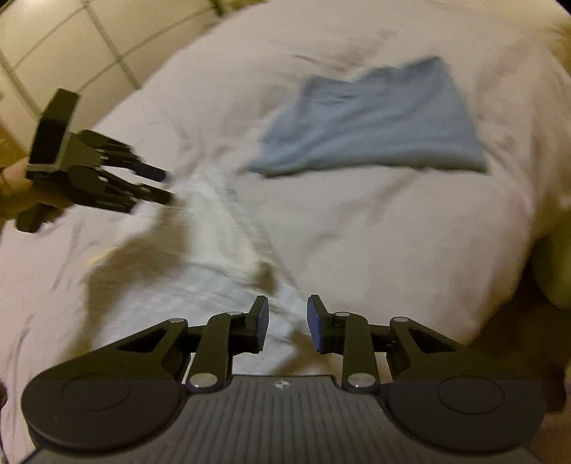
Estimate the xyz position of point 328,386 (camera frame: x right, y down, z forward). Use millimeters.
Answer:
(11, 34, 54)

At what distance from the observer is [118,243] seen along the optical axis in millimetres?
365

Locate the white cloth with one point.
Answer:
[221, 243]

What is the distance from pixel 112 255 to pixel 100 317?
0.331 feet

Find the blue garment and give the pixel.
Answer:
(375, 121)

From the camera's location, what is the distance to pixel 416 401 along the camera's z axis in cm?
4.5

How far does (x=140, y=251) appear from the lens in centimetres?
33.6

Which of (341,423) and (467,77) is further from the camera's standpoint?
(467,77)

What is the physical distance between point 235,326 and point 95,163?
0.841 feet

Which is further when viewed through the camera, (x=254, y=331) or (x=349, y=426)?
(x=254, y=331)

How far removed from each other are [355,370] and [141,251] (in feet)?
1.15

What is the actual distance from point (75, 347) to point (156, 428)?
1.313ft

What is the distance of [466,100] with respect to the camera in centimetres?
21.3

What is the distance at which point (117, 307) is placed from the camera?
0.30 meters

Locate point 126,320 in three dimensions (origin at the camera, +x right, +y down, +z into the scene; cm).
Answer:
(-19.6, 10.1, 28.4)

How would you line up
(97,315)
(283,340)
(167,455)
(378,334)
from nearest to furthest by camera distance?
(167,455)
(378,334)
(283,340)
(97,315)

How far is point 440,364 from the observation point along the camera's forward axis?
0.06 m

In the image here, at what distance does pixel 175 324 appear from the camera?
84 millimetres

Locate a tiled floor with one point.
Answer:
(71, 46)

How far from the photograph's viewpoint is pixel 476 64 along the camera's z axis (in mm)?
209
